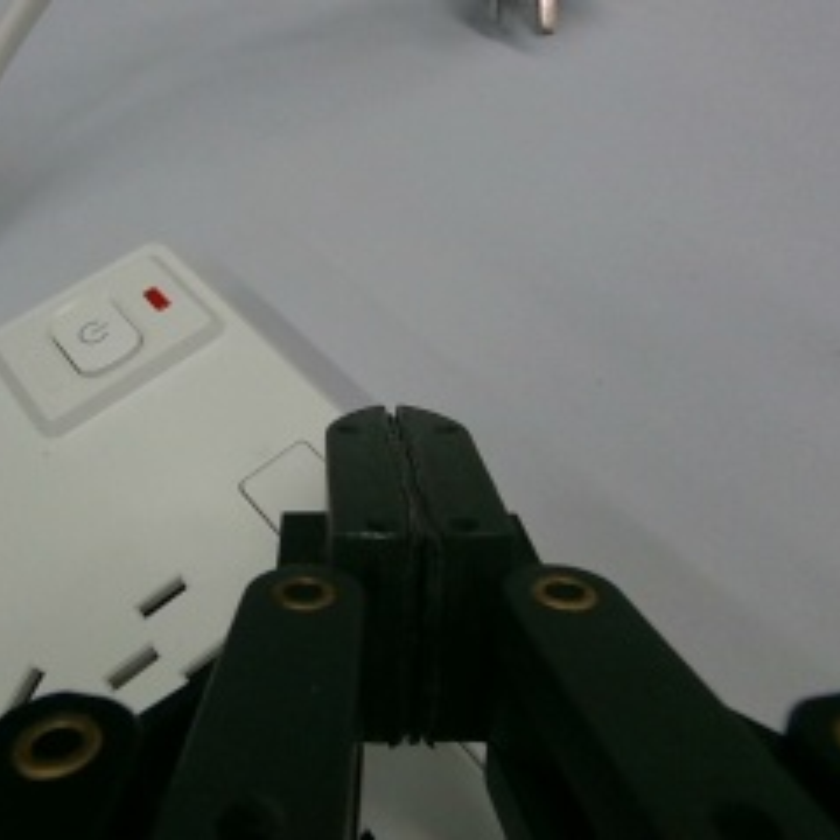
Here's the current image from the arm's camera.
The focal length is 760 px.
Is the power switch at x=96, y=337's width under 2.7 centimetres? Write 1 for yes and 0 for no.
1
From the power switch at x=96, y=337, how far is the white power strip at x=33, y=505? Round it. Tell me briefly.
About 3 centimetres.
